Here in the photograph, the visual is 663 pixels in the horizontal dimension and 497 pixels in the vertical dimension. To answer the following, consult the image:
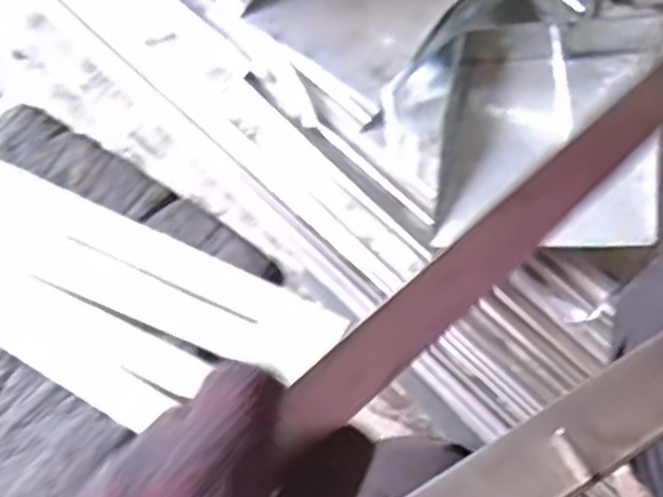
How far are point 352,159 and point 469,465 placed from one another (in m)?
0.70

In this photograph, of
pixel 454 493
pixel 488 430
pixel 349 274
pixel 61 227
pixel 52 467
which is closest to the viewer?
pixel 454 493

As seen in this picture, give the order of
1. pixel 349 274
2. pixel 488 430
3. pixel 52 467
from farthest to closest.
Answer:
1. pixel 349 274
2. pixel 488 430
3. pixel 52 467

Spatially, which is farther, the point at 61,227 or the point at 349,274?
the point at 349,274

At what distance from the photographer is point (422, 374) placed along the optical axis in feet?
2.92

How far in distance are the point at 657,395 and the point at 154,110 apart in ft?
2.92

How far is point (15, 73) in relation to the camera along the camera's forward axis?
1.20 meters

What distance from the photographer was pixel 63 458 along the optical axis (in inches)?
19.43

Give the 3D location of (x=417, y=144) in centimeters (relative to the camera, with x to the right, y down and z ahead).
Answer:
(10.6, -12.3, 99.6)

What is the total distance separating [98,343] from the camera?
522 millimetres

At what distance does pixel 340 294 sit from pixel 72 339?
465 millimetres

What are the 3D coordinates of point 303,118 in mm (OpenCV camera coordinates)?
(-31, -162, 1084)

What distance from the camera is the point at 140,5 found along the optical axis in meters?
1.23

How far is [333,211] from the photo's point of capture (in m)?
1.01

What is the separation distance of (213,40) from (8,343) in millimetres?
735

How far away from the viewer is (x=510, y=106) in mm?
1079

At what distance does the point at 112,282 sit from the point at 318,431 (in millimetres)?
288

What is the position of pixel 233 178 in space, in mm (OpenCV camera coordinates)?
(-117, -82, 1055)

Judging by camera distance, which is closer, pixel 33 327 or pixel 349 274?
pixel 33 327

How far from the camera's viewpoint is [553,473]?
13.74 inches

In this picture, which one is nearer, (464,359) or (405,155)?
(464,359)

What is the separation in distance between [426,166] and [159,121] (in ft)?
1.19

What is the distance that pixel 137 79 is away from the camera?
116.3 centimetres
